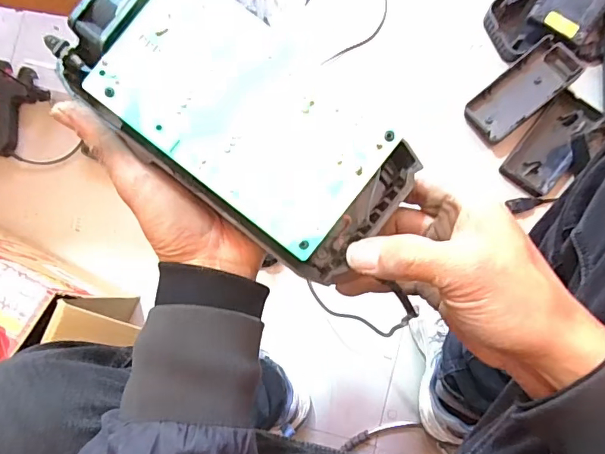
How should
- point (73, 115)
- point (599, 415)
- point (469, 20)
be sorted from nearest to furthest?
point (599, 415), point (73, 115), point (469, 20)

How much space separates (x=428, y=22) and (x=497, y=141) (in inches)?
9.30

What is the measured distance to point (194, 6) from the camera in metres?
0.272

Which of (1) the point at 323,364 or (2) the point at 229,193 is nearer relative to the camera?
(2) the point at 229,193

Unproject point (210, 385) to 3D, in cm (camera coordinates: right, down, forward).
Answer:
(-5.7, 9.7, 27.3)

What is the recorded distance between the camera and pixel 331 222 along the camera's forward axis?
26.0 centimetres

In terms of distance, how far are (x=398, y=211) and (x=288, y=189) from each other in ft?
0.309

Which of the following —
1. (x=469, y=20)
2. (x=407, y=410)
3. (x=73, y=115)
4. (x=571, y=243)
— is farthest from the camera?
(x=469, y=20)

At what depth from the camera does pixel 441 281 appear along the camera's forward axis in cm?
24.9

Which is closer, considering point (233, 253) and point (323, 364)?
point (233, 253)

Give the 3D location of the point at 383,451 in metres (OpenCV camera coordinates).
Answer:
(0.132, 0.372, 0.751)

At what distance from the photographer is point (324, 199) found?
0.860 feet

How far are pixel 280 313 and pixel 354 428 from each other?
232 mm

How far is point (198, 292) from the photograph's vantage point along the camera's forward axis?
30.6cm

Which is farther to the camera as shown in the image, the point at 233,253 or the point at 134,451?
the point at 233,253

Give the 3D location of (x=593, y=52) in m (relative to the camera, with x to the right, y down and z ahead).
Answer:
(0.464, -0.275, 0.825)

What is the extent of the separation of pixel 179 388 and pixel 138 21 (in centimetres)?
21.0

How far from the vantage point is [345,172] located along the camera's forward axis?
264mm

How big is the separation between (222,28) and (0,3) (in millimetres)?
712

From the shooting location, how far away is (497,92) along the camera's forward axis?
0.819m

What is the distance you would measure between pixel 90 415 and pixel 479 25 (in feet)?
2.727

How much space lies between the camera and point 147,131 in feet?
0.870

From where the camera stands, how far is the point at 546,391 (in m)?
0.268
